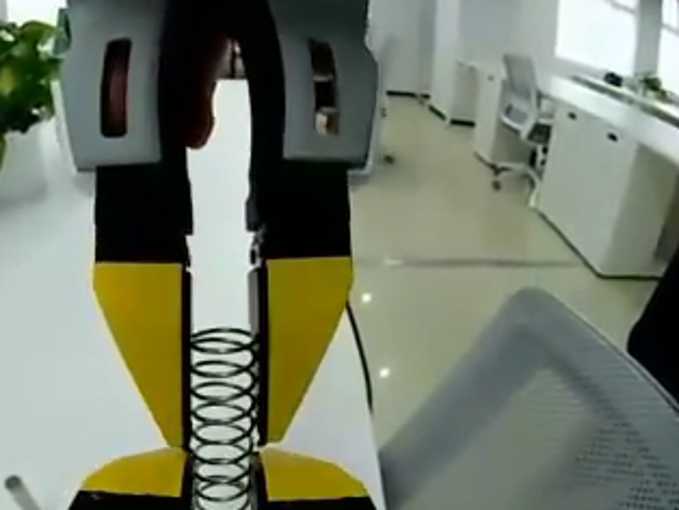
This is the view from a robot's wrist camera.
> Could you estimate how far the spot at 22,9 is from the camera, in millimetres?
~3906 millimetres.
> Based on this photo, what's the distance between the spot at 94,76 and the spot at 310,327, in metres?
~0.079 metres.
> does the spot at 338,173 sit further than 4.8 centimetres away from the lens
Yes.
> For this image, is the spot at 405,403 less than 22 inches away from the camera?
No.
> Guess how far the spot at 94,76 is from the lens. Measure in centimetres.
~9.1 centimetres.
